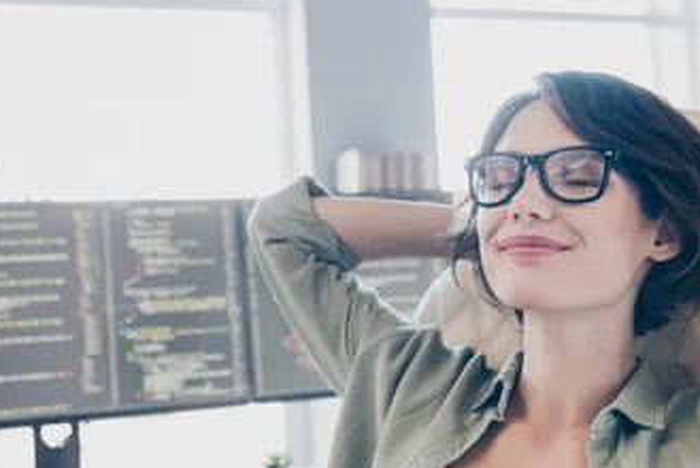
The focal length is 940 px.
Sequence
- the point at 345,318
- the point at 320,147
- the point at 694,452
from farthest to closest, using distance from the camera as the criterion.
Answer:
1. the point at 320,147
2. the point at 345,318
3. the point at 694,452

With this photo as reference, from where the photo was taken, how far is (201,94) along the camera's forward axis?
3.96 m

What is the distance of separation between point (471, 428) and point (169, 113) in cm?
299

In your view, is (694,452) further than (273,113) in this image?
No

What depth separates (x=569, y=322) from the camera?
3.73 ft

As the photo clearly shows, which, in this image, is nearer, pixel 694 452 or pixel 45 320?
pixel 694 452

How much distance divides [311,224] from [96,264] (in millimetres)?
417

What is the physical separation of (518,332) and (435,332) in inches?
5.0

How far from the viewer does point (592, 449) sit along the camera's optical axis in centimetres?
106

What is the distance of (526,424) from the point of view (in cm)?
117

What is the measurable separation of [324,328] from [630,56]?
3651 millimetres

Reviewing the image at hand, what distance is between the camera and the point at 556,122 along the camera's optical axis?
1.12m

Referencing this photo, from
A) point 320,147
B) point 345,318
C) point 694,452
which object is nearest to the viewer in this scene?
point 694,452

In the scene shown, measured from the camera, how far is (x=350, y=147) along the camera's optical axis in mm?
3785

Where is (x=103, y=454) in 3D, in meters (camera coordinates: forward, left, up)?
(3.78, 0.96, -0.86)

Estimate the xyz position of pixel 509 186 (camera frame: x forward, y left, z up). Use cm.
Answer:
(113, -19, 6)

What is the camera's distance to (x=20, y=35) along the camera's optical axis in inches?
149

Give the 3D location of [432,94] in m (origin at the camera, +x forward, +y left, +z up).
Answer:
(3.90, -0.35, 0.58)

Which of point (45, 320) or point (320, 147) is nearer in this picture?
point (45, 320)

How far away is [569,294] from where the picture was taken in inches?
42.2

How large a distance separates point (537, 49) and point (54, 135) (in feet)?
7.11

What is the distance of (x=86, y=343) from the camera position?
62.3 inches

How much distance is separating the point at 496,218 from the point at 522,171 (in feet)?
0.22
